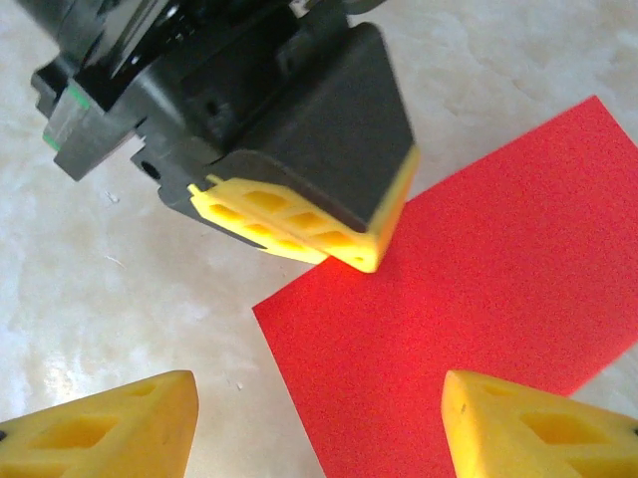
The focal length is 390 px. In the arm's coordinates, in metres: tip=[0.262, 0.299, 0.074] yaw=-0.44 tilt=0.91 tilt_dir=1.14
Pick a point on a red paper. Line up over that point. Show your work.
Red paper: pixel (505, 279)
Spot straight below the gripper: (321, 402)
Offset right in the image ~ 0.067 m
Offset up in the image ~ 0.040 m
Image right, in the arm's axes = (cos(yaw), sin(yaw)) = (cos(-0.44), sin(-0.44)) = (0.905, -0.426)
Image up, in the arm's axes = (-sin(yaw), cos(yaw)) = (0.426, 0.905)
Move = offset right * image right + offset up * image up = 0.067 * (0.905, -0.426) + 0.040 * (0.426, 0.905) = (0.078, 0.008) m
Target = tip + move = (0.262, 0.299) + (0.078, 0.008) = (0.340, 0.307) m
Distance to move = sqrt(0.078**2 + 0.008**2) = 0.078 m
Already lined up (within 0.02 m)? 0.078 >= 0.02, so no
